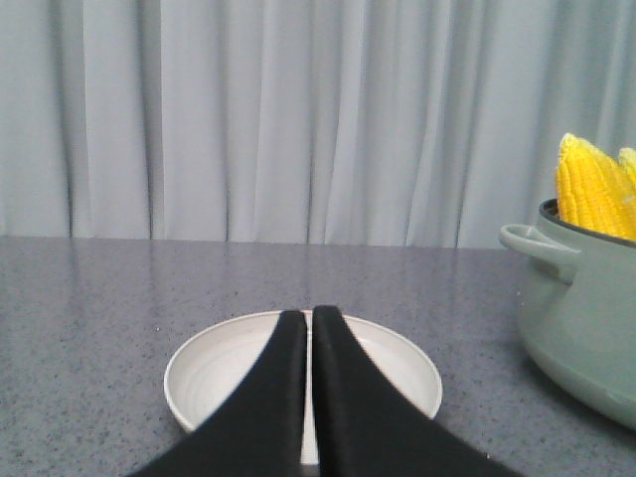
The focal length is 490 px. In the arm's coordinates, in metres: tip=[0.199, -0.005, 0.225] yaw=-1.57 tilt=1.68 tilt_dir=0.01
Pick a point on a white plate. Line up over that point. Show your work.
White plate: pixel (208, 367)
Where the gripper would land: below the picture
Error right in the picture ~ -0.067 m
Error up in the picture ~ 0.235 m
Picture right, in the arm's axes = (cos(yaw), sin(yaw)) = (cos(-1.57), sin(-1.57)) = (0.001, -1.000)
Picture up, in the arm's axes = (-sin(yaw), cos(yaw)) = (1.000, 0.001)
Move = error right * picture right + error up * picture up = -0.067 * (0.001, -1.000) + 0.235 * (1.000, 0.001) = (0.235, 0.067) m
New position = tip + move = (0.199, -0.005) + (0.235, 0.067) = (0.434, 0.062) m
Length of the move = sqrt(0.235**2 + 0.067**2) = 0.244 m
Lined up already (within 0.02 m)? 0.244 >= 0.02, so no
